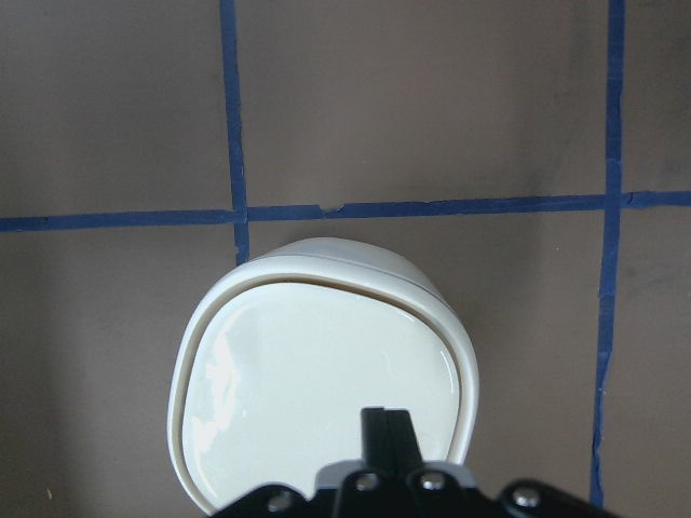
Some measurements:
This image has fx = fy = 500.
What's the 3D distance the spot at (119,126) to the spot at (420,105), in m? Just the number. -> 0.198
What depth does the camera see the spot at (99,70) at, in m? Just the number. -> 0.324
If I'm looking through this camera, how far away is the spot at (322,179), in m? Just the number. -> 0.327
